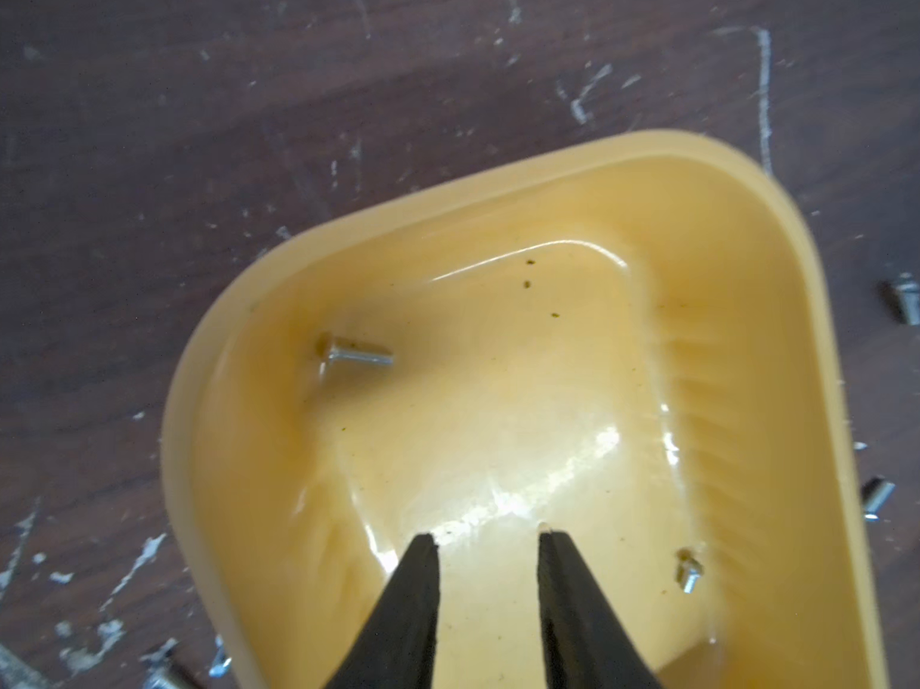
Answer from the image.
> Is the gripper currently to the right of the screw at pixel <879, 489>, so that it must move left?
No.
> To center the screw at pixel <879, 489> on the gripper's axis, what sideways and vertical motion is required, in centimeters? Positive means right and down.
20.1, 7.3
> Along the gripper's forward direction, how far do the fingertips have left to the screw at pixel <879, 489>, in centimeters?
8.5
